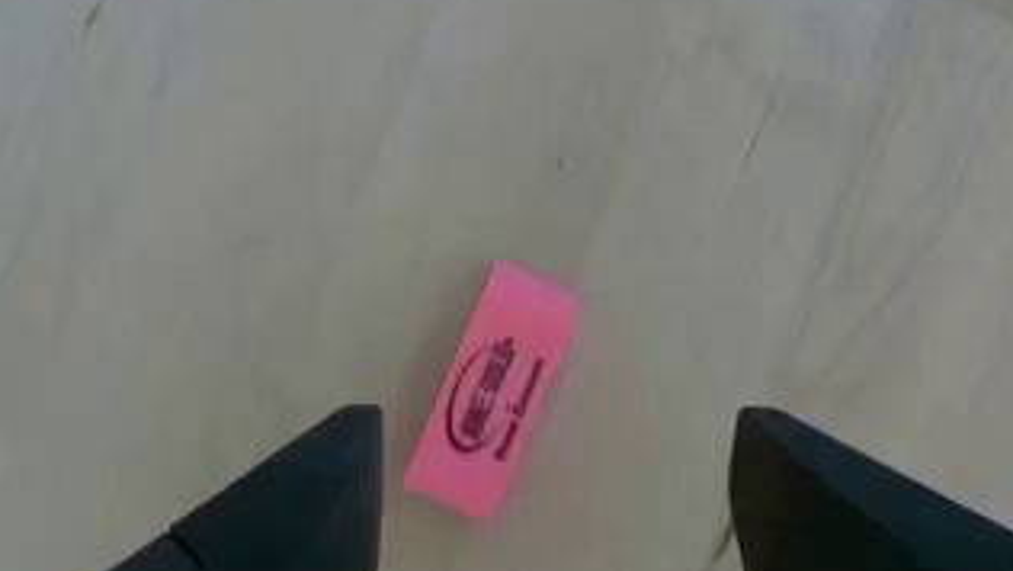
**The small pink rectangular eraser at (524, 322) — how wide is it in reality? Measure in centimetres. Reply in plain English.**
2.0 centimetres wide.

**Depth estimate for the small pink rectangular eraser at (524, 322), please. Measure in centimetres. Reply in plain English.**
21.4 centimetres from the camera.

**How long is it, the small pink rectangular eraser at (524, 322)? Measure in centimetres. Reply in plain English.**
Probably 5.0 centimetres.

